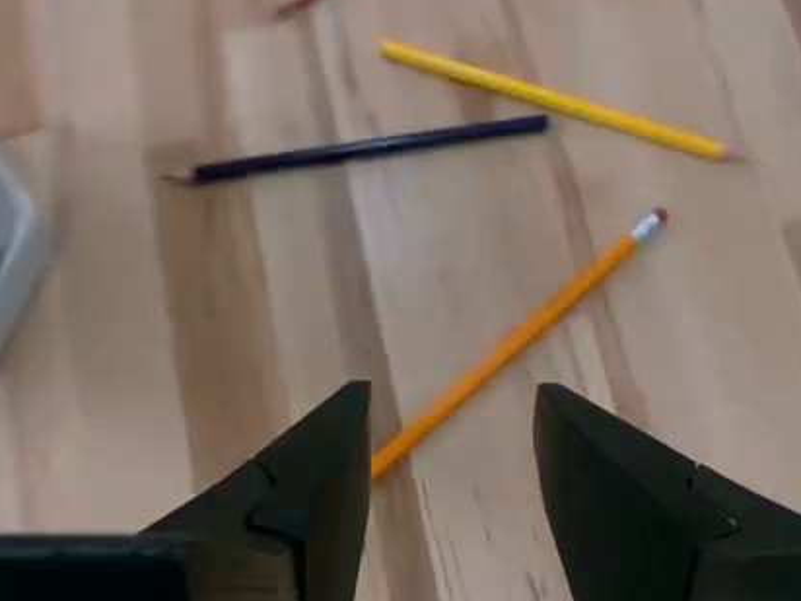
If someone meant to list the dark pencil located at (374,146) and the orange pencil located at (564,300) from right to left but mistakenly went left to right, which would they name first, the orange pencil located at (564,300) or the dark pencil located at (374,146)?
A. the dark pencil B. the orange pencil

A. the dark pencil

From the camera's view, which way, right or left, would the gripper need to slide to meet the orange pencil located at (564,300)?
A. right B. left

A. right

